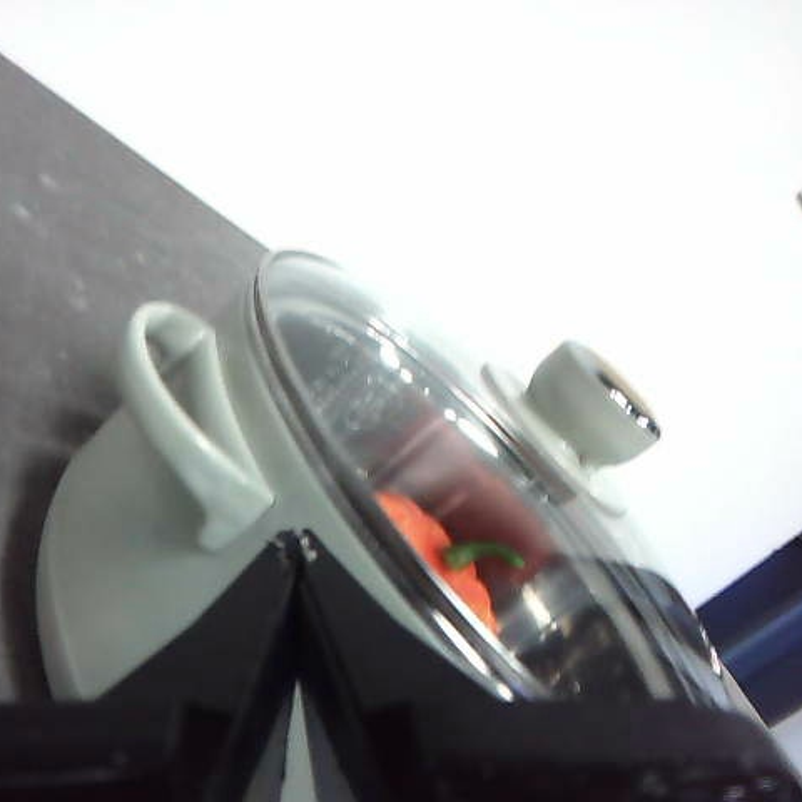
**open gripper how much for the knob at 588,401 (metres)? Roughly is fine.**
About 0.03 metres

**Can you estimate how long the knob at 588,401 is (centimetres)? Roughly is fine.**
About 5 centimetres

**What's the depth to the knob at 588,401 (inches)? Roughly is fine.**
About 10 inches

